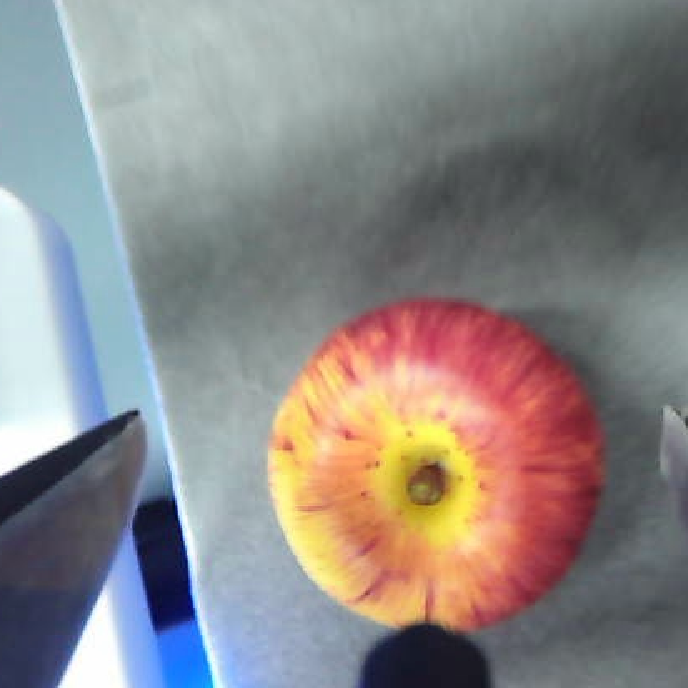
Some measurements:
**Question:** teleop check: sideways distance from claw to the apple? Report lengths in inches.
**Answer:** right: 0.2in

**Question:** How far ahead along the tool axis is the apple from the TCP? Report lengths in inches.
**Answer:** 0.6in

